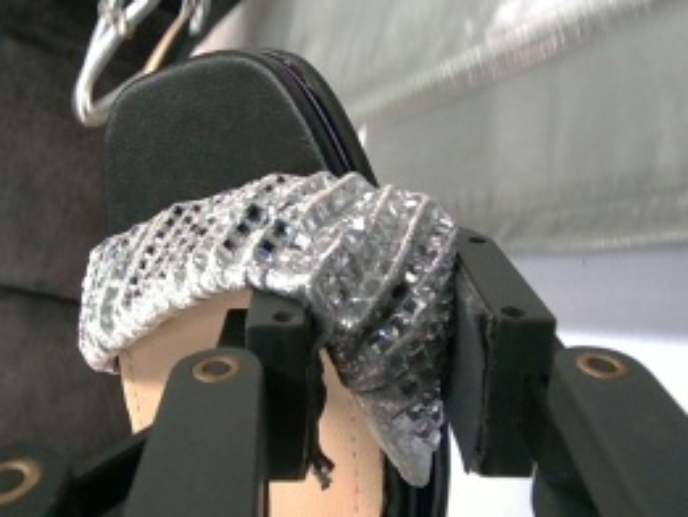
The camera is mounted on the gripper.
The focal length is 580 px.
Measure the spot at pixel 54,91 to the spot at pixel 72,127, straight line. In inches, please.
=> About 3.5 inches
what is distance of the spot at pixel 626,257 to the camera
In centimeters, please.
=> About 31.3 centimeters
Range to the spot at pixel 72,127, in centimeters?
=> About 126.5 centimeters
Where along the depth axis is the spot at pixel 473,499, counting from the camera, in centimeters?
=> About 36.3 centimeters
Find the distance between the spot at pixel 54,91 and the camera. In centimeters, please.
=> About 124.1 centimeters
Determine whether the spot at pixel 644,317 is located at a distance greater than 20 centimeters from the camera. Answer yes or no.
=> Yes
